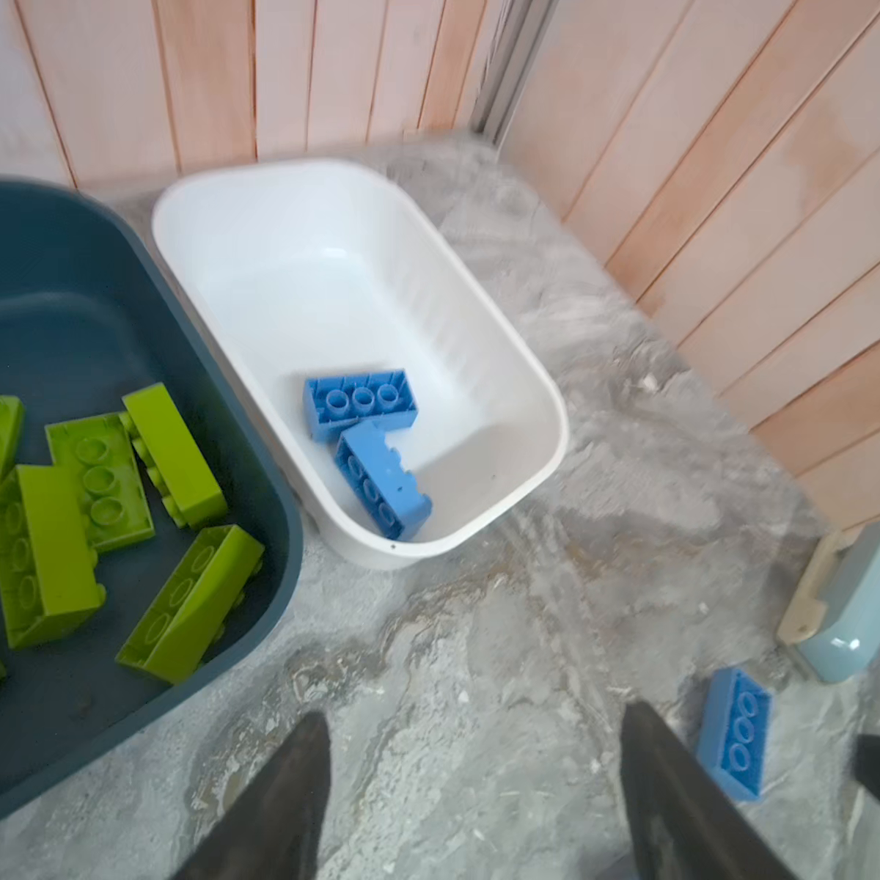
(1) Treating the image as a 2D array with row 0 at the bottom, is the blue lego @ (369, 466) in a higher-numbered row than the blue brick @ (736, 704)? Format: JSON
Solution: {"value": "yes"}
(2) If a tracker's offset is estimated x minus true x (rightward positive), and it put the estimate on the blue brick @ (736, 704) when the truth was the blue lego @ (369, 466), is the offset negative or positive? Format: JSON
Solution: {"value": "positive"}
